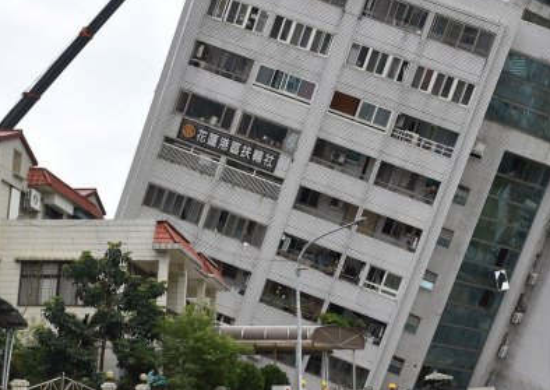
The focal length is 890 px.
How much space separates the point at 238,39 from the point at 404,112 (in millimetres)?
11366

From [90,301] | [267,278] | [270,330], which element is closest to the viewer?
[90,301]

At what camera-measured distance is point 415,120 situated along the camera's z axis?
2157 inches

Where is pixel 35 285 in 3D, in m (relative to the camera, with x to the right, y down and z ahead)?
(-10.13, 3.85, 38.44)

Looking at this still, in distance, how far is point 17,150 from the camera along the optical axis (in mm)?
38375

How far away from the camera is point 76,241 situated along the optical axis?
3793cm

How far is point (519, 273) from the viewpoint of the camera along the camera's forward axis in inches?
2422

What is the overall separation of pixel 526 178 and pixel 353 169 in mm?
13358

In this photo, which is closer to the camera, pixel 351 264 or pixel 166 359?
pixel 166 359

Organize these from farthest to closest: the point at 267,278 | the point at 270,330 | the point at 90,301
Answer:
the point at 267,278 > the point at 270,330 > the point at 90,301

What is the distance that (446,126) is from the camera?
5400 centimetres

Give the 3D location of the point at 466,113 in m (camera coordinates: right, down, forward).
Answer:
(11.79, -4.98, 53.85)

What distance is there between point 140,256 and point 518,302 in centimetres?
3426

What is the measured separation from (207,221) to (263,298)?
5.91 meters

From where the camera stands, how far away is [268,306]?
54537 millimetres

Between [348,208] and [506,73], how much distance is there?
13552 mm

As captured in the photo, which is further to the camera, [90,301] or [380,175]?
[380,175]

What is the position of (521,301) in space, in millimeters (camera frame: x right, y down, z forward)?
(17730, 7635, 62949)

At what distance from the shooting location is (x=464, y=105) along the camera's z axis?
54.0 meters

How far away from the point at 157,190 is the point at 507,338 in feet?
89.7

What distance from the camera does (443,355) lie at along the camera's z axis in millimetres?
60023

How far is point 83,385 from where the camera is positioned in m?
26.3
